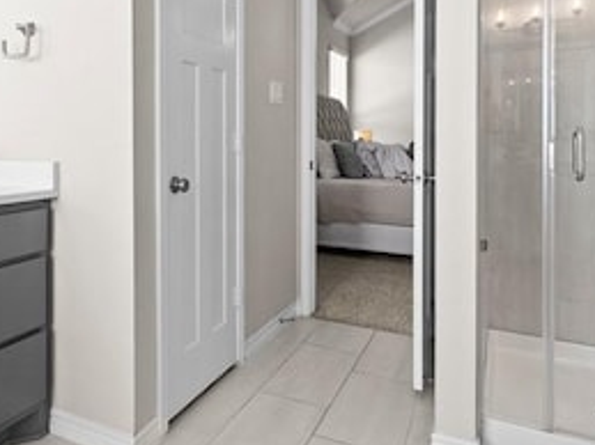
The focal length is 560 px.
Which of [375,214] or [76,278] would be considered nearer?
[76,278]

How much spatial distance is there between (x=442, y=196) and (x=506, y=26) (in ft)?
3.08

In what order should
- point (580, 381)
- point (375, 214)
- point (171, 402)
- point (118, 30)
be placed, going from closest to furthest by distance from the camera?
point (118, 30), point (171, 402), point (580, 381), point (375, 214)

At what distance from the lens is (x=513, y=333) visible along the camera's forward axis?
2884 millimetres

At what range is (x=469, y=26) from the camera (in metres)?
1.91

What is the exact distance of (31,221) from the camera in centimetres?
183

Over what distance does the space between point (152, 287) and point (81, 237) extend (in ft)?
1.02

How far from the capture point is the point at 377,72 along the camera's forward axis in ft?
25.9

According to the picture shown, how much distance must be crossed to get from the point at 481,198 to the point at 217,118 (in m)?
1.08

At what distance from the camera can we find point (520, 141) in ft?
8.89

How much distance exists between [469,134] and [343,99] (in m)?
5.98

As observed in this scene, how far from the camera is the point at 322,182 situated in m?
4.97

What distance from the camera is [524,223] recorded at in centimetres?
273

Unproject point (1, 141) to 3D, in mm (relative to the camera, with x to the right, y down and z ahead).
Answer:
(-1152, -311, 1990)

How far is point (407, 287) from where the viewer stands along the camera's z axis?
13.7ft

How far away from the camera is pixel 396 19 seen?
784 cm

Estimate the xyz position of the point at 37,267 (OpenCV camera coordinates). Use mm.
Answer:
(-921, 157, 1895)

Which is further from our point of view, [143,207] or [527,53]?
[527,53]

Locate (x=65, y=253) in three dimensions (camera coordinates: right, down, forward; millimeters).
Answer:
(-841, 110, 1945)

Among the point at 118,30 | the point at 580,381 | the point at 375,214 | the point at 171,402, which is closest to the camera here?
the point at 118,30

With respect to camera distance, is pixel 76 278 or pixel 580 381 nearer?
pixel 76 278

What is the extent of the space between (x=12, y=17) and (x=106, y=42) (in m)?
0.48

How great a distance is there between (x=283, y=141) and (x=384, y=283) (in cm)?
150
